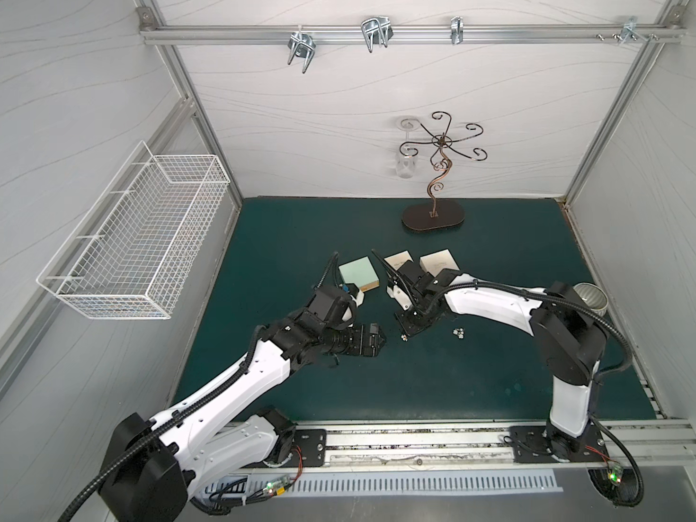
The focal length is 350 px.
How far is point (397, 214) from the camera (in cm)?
118.4
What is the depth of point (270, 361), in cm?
52.9
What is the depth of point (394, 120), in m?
0.965
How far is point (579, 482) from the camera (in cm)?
71.2
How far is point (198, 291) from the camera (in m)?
1.020
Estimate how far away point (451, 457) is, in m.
0.741
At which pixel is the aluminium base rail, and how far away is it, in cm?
(623, 445), 72.7 cm
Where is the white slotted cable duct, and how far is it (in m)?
(533, 482), 0.717 m
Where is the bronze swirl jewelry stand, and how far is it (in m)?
(443, 154), 0.988 m
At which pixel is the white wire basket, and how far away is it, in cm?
(175, 203), 78.2 cm
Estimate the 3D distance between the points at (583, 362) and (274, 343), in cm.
46.1
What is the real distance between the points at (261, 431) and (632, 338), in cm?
97.4
